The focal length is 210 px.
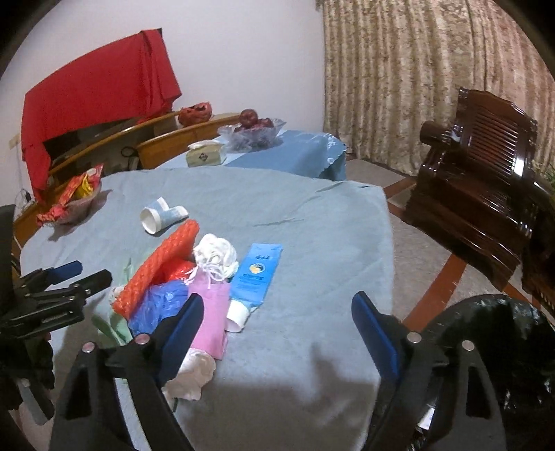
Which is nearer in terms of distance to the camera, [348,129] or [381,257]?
[381,257]

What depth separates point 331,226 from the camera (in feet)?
1.079

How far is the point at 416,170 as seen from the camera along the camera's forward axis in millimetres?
1654

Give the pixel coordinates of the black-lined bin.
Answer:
[502, 347]

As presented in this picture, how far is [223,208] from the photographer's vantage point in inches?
15.94

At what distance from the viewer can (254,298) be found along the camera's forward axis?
230mm

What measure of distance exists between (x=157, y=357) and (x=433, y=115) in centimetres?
214.5

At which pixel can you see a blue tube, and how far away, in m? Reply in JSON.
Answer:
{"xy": [256, 273], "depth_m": 0.258}

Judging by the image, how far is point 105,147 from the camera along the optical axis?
3.675 feet

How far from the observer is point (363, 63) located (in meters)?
1.473

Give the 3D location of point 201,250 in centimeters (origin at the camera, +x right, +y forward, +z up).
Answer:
(-8.8, 23.5, -1.6)

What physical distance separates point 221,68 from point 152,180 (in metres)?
1.495

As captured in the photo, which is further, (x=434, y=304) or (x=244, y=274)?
(x=434, y=304)

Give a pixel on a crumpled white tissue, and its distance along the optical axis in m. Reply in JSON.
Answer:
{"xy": [190, 374], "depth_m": 0.140}

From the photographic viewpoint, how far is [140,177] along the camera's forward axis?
2.143ft

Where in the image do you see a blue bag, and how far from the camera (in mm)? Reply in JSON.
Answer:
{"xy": [160, 305], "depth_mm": 169}

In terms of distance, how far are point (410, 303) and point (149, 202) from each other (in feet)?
3.254

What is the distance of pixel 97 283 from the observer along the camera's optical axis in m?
0.147

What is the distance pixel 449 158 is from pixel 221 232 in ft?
4.301

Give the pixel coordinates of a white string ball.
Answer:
[215,253]

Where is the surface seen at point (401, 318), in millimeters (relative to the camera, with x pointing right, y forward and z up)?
(486, 689, -321)

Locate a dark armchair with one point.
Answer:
(486,173)

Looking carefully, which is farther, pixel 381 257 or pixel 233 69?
pixel 233 69
